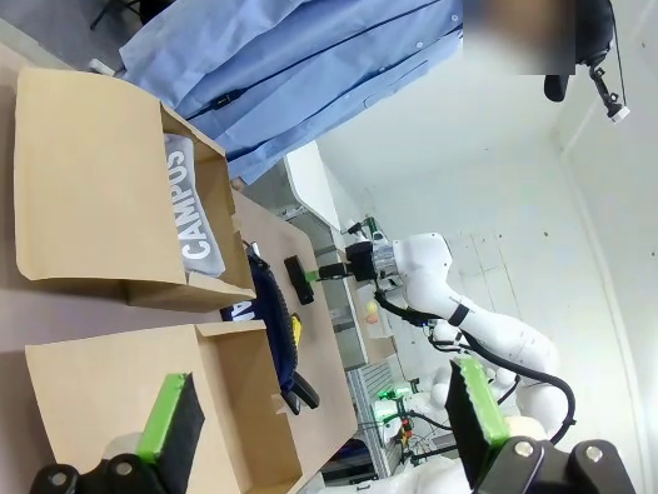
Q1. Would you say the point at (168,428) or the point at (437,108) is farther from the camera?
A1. the point at (437,108)

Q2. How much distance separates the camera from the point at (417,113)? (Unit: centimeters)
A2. about 299cm

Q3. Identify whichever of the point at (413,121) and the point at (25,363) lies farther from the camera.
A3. the point at (413,121)

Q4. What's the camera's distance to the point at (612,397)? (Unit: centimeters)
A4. about 297cm

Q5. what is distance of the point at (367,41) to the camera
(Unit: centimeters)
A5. about 71cm

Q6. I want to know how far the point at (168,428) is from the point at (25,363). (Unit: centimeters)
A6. about 31cm

